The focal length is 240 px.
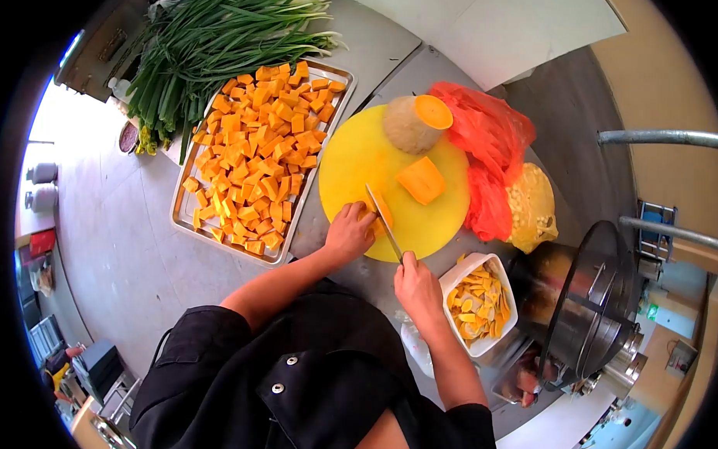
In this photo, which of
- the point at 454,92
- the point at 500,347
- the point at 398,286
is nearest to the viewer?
the point at 398,286

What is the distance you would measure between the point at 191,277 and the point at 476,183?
5.299 ft

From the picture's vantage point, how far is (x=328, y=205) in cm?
56.6

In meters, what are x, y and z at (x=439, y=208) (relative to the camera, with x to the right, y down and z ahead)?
(0.207, -0.043, 0.596)

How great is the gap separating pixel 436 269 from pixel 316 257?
1.245ft

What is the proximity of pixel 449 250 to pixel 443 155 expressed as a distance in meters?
0.278

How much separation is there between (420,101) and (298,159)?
0.313 metres

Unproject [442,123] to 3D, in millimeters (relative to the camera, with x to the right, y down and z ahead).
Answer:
(180, -227, 470)

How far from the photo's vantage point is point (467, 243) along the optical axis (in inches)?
26.67

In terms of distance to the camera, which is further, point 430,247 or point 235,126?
point 430,247

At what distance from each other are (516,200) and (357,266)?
531mm

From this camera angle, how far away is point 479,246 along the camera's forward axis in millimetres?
688

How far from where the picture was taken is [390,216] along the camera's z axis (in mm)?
579

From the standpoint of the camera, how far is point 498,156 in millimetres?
564

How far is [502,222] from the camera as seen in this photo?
1.754ft

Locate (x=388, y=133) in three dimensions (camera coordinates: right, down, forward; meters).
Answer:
(0.070, -0.224, 0.554)

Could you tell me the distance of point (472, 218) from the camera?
2.089 feet

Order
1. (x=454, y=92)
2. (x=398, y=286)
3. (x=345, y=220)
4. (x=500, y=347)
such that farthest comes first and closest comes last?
(x=500, y=347)
(x=454, y=92)
(x=345, y=220)
(x=398, y=286)

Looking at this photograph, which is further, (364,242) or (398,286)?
(364,242)

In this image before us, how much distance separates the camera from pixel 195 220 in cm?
54.6

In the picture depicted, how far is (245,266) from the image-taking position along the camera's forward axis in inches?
51.56

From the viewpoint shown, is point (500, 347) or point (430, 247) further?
point (500, 347)

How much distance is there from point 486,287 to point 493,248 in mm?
196
